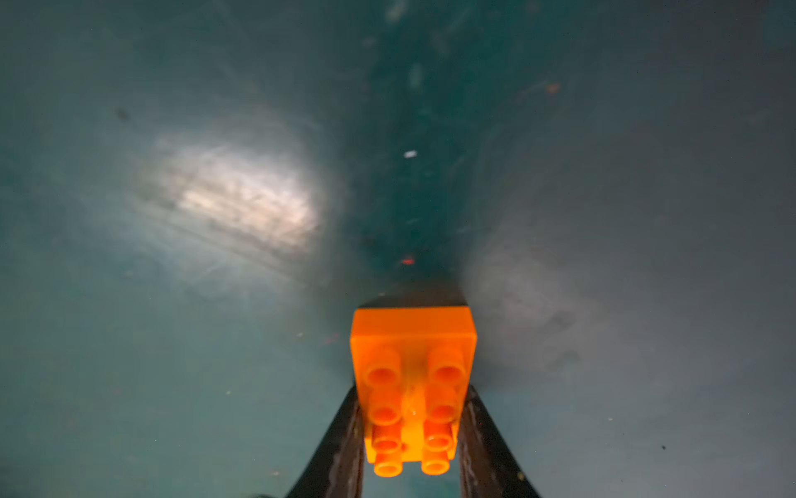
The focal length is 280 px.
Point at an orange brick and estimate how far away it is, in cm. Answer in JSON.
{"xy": [413, 346], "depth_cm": 7.4}
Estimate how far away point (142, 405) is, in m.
0.10
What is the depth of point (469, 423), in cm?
7.8
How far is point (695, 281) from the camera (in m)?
0.08
